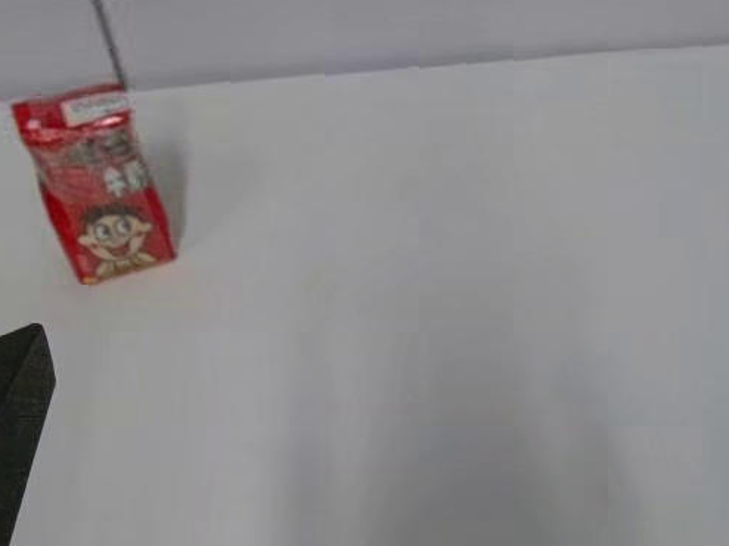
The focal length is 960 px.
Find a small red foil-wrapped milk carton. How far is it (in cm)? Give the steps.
Pixel: (78, 123)
Endpoints: (42, 198), (143, 165)
Size in pixels = √((143 − 42)² + (198 − 165)²) = 106 px
Actual size ≈ 4.5 cm
Distance from the camera = focal length × actual size ÷ size in pixels = 960 × 4.5 ÷ 106 = 40.8 cm
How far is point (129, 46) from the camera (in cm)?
51.4
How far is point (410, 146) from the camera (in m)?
0.48
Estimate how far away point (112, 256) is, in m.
0.43
